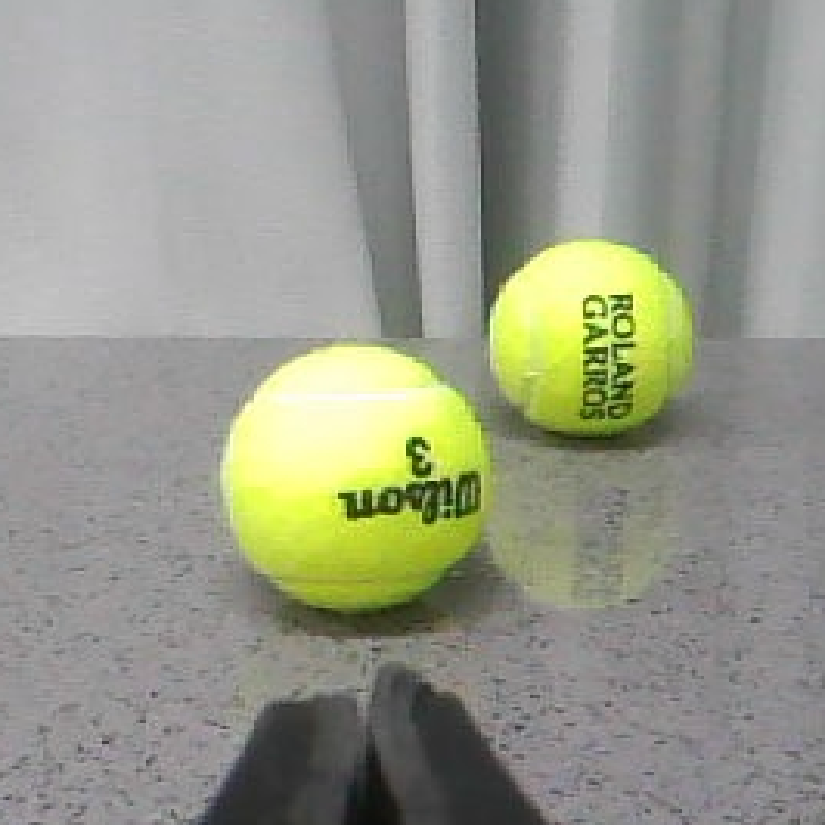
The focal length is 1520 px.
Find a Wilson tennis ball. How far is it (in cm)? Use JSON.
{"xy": [352, 479], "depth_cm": 36.1}
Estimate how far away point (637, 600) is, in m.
0.40
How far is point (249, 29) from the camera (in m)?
0.62
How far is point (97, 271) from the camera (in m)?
0.67
